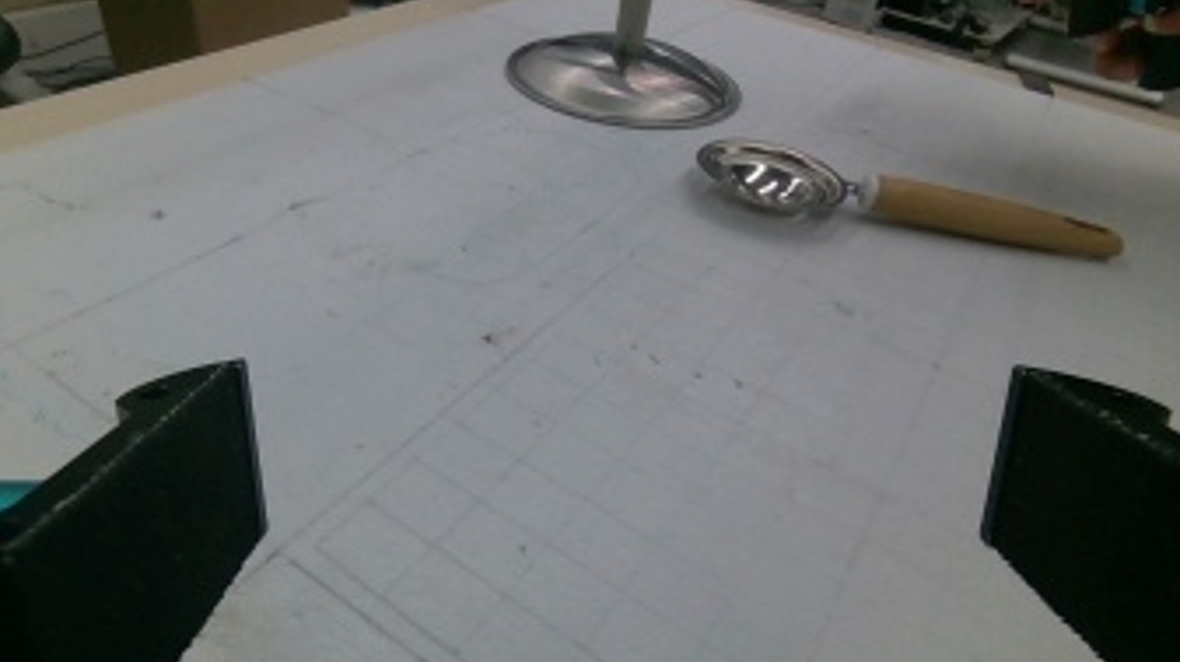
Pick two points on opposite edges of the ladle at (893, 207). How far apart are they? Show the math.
Real span ≈ 20.2 cm
Edge pixels: (700, 162), (1106, 258)
Apparent span = sqrt((1106 - 700)^2 + (258 - 162)^2) = 417 px
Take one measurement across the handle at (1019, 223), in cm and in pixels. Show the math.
Real span ≈ 12.4 cm
Edge pixels: (870, 194), (1121, 244)
Apparent span = sqrt((1121 - 870)^2 + (244 - 194)^2) = 256 px
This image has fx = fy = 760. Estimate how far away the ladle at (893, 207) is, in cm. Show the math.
Distance from the camera = focal length * real span / apparent span = 760 * 20.2 / 417 = 36.8 cm
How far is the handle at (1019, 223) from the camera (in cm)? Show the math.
Distance from the camera = focal length * real span / apparent span = 760 * 12.4 / 256 = 36.8 cm
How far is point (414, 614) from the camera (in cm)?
18.5
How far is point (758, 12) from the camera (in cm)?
64.2
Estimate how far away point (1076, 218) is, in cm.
36.5
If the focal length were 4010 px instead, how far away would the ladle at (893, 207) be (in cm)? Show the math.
Distance from the camera = focal length * real span / apparent span = 4010 * 20.2 / 417 = 194.2 cm
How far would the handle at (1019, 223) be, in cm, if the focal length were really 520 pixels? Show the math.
Distance from the camera = focal length * real span / apparent span = 520 * 12.4 / 256 = 25.2 cm
